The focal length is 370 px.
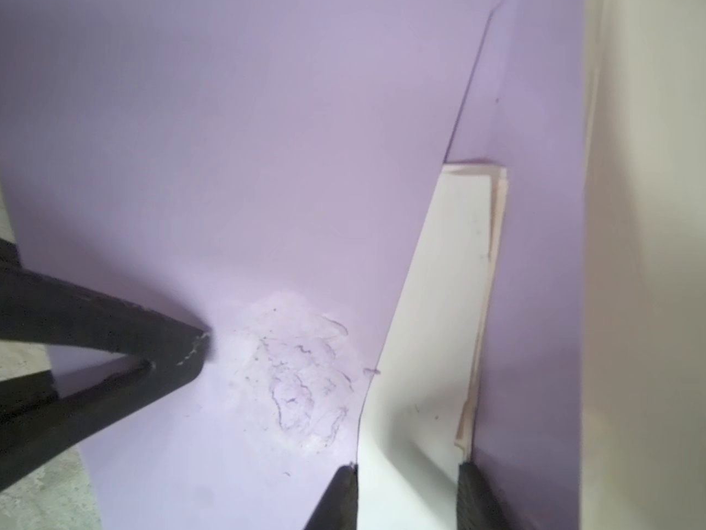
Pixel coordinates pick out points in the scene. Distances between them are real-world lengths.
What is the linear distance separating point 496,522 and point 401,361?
0.145 feet

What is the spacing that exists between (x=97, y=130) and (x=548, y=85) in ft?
0.411

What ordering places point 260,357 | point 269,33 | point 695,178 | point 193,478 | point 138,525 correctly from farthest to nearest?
1. point 138,525
2. point 193,478
3. point 260,357
4. point 269,33
5. point 695,178

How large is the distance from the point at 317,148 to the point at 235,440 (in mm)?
95

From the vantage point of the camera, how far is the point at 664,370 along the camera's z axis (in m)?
0.080

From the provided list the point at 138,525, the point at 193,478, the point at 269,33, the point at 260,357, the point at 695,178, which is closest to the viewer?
the point at 695,178

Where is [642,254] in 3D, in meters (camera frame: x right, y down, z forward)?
(0.066, -0.002, 0.076)

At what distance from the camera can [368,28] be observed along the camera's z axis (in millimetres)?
89

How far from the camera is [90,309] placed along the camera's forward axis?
0.098 metres

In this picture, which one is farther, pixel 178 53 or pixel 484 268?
pixel 178 53

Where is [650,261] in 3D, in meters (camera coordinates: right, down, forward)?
(0.068, -0.001, 0.076)

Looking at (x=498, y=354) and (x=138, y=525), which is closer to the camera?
(x=498, y=354)

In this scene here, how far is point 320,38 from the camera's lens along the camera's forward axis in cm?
9.3

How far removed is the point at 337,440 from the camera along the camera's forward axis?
11.7 centimetres

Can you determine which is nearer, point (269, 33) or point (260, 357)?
point (269, 33)

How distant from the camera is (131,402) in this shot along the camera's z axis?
0.109 metres

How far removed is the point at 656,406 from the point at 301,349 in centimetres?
9.6

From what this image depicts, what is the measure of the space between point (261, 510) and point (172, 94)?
128 millimetres

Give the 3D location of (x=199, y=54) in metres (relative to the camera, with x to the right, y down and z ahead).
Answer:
(-0.040, -0.052, 0.106)

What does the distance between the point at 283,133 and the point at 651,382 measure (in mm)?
111

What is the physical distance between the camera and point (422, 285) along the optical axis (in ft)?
0.312

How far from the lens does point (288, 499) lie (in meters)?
0.128

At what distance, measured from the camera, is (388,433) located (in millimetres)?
109
